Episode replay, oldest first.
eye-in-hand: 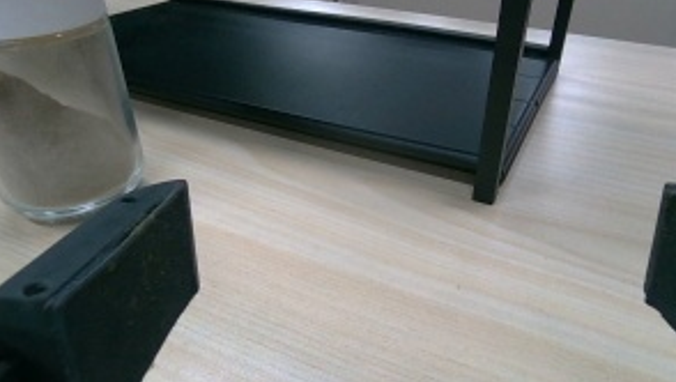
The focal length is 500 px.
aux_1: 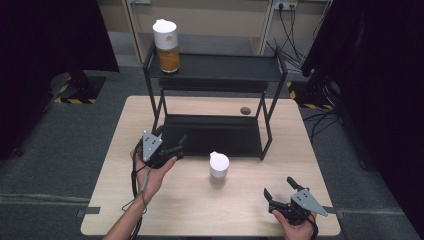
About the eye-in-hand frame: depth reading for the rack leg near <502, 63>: 23.0 centimetres
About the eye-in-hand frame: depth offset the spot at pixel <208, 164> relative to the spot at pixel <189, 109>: -7.2 centimetres
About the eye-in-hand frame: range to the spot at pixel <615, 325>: 19.8 centimetres
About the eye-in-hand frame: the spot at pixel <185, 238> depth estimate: 8.8 centimetres
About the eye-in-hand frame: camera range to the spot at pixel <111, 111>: 24.1 centimetres
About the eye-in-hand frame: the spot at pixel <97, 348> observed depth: 6.5 centimetres
